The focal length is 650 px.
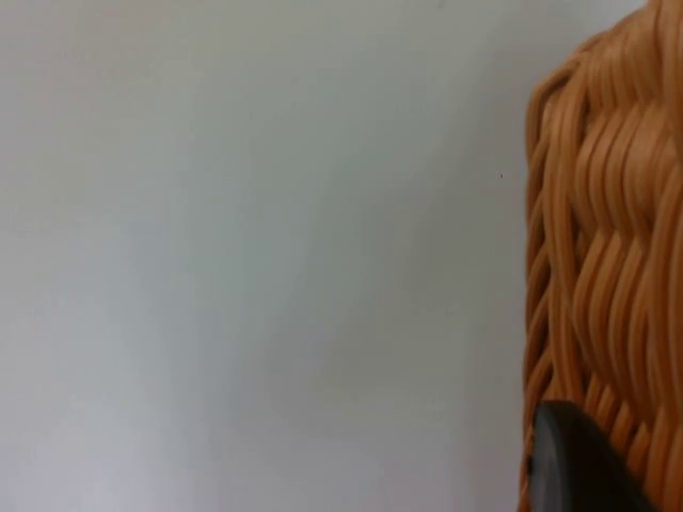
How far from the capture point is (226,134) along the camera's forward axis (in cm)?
24.4

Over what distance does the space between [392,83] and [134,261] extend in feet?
0.41

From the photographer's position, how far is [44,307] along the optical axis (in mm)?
221

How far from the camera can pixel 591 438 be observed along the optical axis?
12.4 cm

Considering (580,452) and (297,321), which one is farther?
(297,321)

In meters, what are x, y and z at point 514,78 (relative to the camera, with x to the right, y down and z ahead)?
(0.076, -0.086, 0.298)

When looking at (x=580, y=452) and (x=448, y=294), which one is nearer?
(x=580, y=452)

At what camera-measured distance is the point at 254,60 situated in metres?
0.25

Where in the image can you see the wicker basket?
(608, 268)

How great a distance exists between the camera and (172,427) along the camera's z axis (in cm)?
24.2

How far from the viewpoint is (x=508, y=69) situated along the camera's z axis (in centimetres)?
29.6

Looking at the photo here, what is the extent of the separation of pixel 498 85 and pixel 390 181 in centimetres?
7.0

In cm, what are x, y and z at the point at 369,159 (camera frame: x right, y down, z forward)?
(1.0, -4.5, 26.9)

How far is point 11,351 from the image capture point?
21.8cm

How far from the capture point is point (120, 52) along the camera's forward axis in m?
0.23

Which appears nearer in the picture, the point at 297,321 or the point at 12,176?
the point at 12,176

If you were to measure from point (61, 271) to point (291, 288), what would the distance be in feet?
0.27

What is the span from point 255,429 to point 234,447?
10 millimetres
